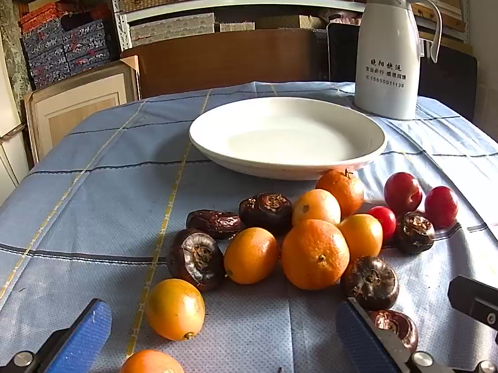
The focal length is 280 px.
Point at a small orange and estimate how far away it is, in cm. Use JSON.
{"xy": [314, 250], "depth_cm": 16.0}
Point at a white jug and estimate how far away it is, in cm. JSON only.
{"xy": [388, 39], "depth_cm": 34.9}
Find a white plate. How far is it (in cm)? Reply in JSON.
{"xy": [277, 137], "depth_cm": 36.4}
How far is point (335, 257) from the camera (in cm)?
15.9
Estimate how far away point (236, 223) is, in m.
0.214
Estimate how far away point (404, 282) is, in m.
0.173
